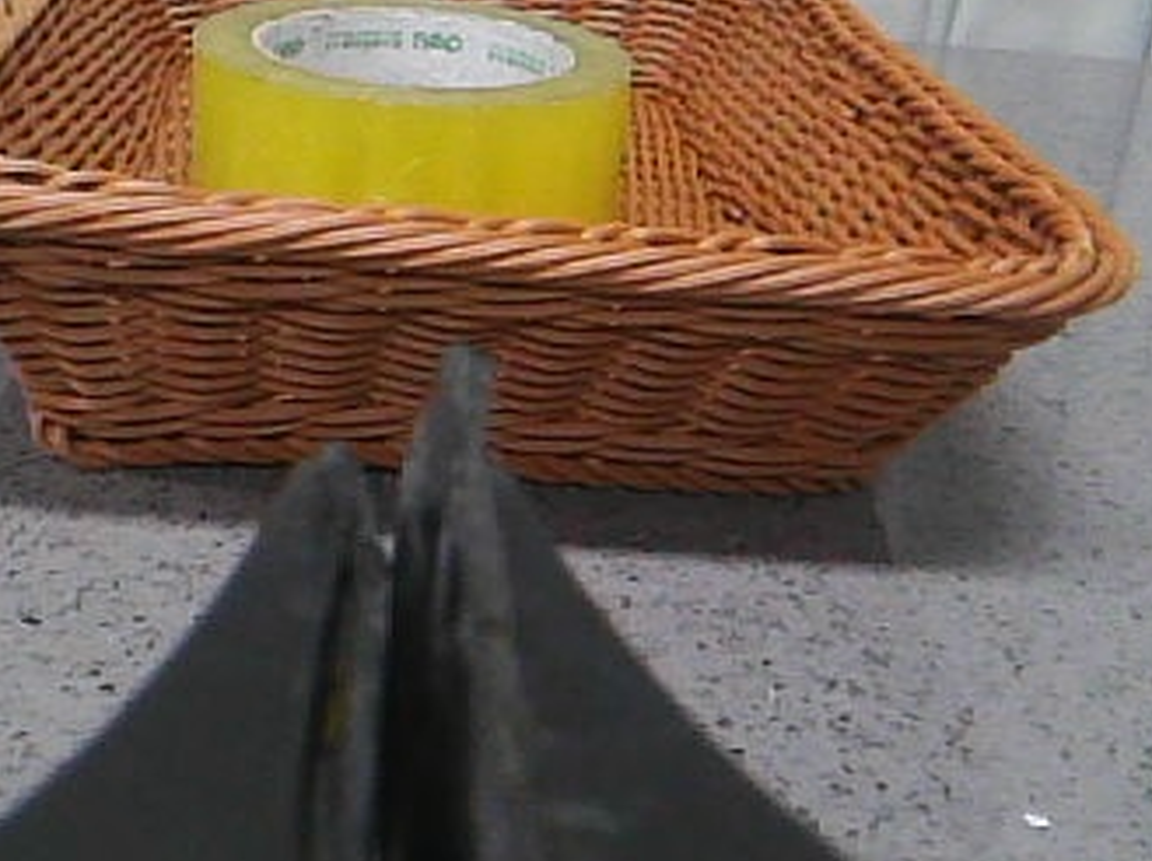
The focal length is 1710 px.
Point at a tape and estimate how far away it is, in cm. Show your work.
Location: (355, 96)
Edges: (193, 83), (629, 122)
Span in the image = √((629 − 193)² + (122 − 83)²) = 438 px
Real span ≈ 10.5 cm
Distance from the camera = focal length × real span / span in the image = 1710 × 10.5 / 438 = 41.0 cm
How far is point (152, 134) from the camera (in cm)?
52.1
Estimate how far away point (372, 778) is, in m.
0.091
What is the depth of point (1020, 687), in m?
0.302
